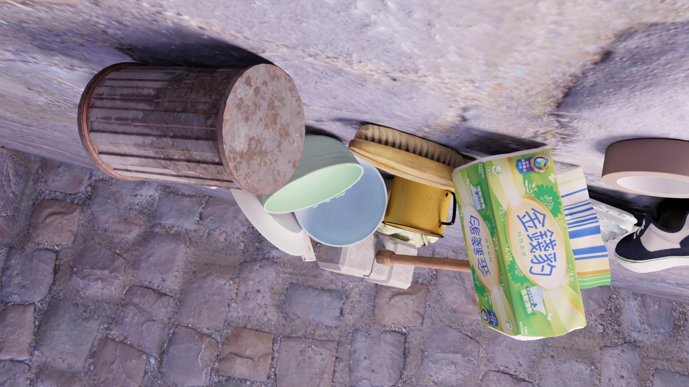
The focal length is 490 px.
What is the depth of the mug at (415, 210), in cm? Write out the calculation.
Endpoints: (388, 199), (455, 216)
Physical span ≈ 10.9 cm
Span in the image = √((455 − 388)² + (216 − 199)²) = 69 px
Depth = focal length × physical span ÷ span in the image = 490 × 10.9 ÷ 69 = 77.4 cm
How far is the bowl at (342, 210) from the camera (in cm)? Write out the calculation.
Endpoints: (310, 237), (381, 175)
Physical span ≈ 15.4 cm
Span in the image = √((381 − 310)² + (237 − 175)²) = 94 px
Depth = focal length × physical span ÷ span in the image = 490 × 15.4 ÷ 94 = 80.3 cm
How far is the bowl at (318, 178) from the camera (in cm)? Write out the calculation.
Endpoints: (327, 136), (271, 213)
Physical span ≈ 13.6 cm
Span in the image = √((327 − 271)² + (213 − 136)²) = 95 px
Depth = focal length × physical span ÷ span in the image = 490 × 13.6 ÷ 95 = 70.1 cm
